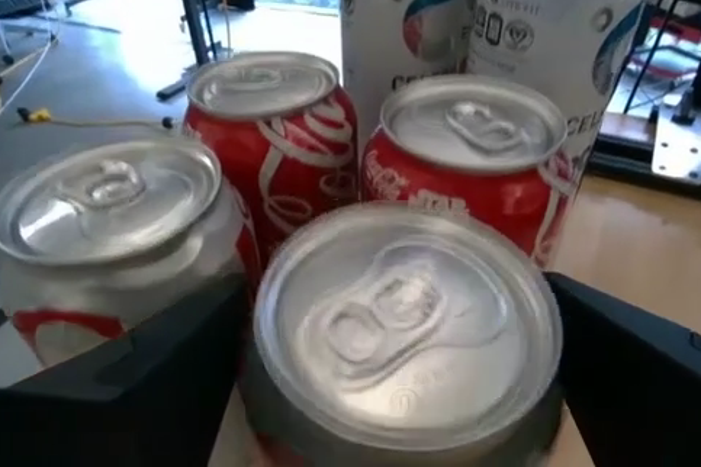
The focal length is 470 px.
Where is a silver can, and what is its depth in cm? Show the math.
Location: (404, 306)
Edges: (253, 335), (562, 335)
Apparent size = 562 − 253 = 309 px
True size ≈ 5.3 cm
Depth = focal length × true size ÷ apparent size = 470 × 5.3 ÷ 309 = 8.1 cm
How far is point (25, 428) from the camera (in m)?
0.043
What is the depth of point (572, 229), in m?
0.484
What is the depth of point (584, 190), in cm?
53.4
